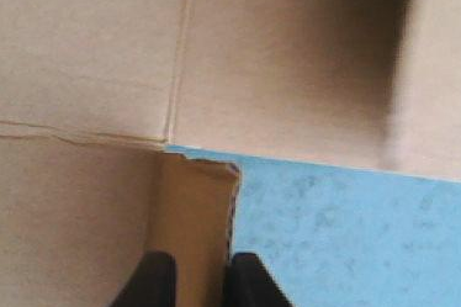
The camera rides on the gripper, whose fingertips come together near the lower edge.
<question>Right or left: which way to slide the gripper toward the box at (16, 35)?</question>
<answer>Left, no doubt.</answer>
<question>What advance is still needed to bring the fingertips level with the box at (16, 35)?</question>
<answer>7.7 cm along the approach axis.</answer>
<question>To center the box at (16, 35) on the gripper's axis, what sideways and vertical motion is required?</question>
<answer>Shift 5.4 cm to the left and 3.7 cm up.</answer>
